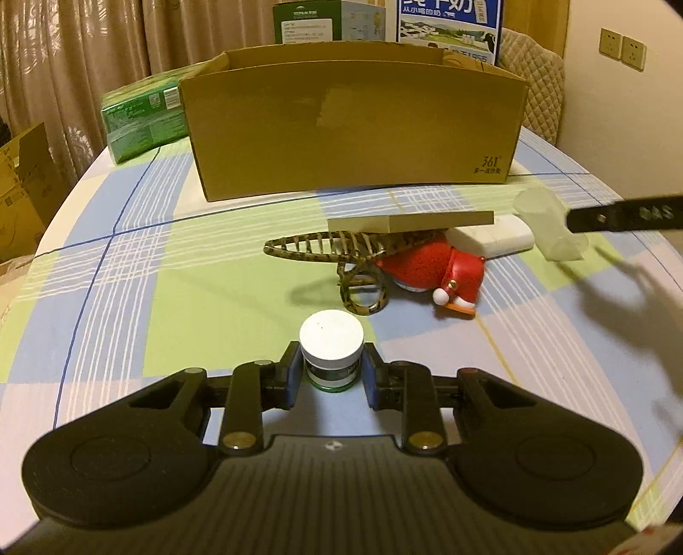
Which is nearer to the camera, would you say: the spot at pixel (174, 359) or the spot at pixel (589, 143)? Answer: spot at pixel (174, 359)
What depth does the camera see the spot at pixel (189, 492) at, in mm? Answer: 42
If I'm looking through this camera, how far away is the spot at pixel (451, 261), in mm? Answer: 186
